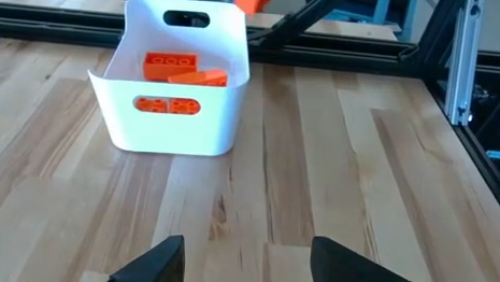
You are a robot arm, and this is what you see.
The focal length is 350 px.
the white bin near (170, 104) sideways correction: left by 5.6 cm
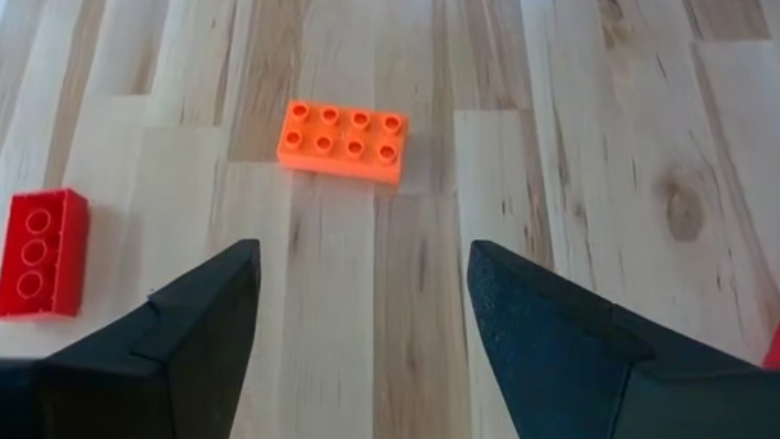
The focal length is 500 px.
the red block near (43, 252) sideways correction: left by 15.7 cm
